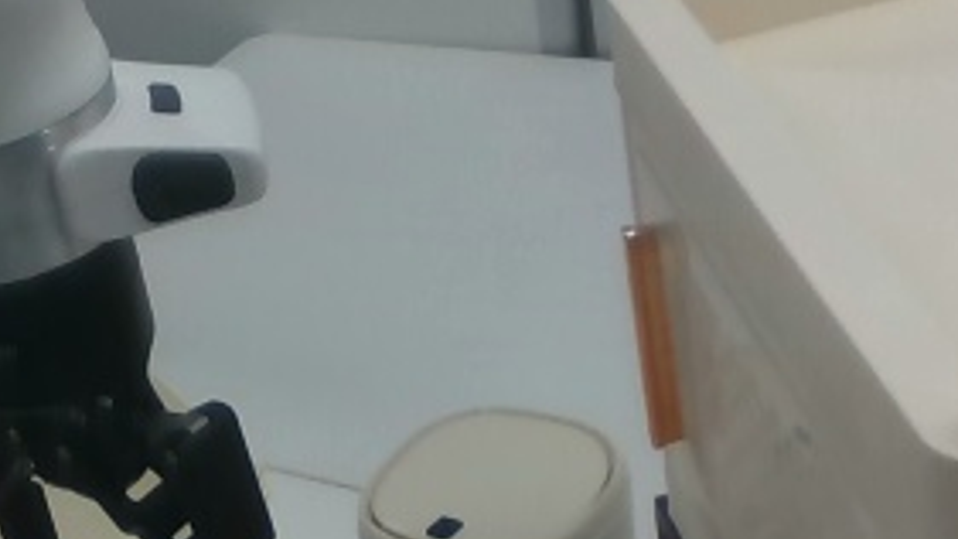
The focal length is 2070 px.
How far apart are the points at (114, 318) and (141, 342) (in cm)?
1.9
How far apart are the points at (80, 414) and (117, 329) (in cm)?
4.0
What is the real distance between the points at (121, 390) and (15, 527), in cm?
11.8
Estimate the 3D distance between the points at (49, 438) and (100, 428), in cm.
3.1
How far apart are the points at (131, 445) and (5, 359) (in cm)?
5.5
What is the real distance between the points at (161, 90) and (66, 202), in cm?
5.5
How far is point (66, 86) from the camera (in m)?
0.64
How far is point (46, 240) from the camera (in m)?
0.65
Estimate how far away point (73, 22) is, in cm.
63.7
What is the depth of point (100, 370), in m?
0.69
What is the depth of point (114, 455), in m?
0.71
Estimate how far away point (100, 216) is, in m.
0.65
